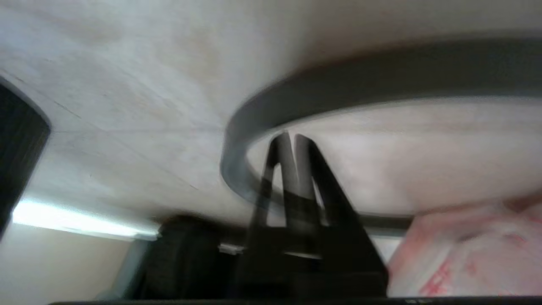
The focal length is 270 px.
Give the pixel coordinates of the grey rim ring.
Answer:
(381, 72)

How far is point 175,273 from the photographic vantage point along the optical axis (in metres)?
0.419

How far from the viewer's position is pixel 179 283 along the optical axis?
423 millimetres

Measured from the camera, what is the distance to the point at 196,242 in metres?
0.463

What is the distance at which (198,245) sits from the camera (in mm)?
466

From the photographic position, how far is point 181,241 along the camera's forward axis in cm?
43.7

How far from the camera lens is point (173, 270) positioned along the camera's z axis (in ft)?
1.376

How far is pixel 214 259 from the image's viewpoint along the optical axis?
49.8 centimetres
